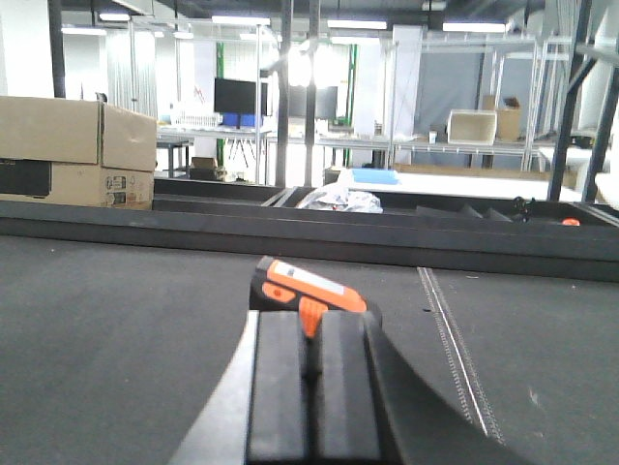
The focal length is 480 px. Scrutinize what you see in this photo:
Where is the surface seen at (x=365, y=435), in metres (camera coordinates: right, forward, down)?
(0.010, 0.081, 0.036)

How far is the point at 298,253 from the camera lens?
974 millimetres

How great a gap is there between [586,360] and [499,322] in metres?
0.127

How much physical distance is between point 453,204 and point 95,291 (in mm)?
1522

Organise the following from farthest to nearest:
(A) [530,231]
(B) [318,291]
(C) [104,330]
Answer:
(A) [530,231] > (C) [104,330] > (B) [318,291]

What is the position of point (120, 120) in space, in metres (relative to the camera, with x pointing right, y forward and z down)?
(-0.422, 1.084, -0.223)

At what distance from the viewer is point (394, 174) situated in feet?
7.986

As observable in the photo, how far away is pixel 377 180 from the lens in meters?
2.338

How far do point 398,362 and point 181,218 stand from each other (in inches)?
36.79

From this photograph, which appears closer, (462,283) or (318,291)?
(318,291)

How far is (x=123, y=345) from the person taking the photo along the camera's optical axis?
23.79 inches

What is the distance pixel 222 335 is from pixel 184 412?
6.49 inches

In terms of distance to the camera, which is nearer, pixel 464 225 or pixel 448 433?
pixel 448 433

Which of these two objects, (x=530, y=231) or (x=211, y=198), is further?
(x=211, y=198)

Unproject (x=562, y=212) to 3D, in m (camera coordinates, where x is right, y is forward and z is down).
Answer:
(0.967, 1.816, -0.025)

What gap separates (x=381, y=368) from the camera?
93mm

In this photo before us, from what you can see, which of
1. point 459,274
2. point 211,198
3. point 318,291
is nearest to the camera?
point 318,291

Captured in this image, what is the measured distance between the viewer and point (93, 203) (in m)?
1.037

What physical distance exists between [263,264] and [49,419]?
0.278 m

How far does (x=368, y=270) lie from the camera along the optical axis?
0.912 metres

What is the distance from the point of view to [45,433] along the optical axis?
0.438m

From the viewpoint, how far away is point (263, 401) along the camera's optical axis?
0.086 metres

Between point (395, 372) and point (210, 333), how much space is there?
1.903ft
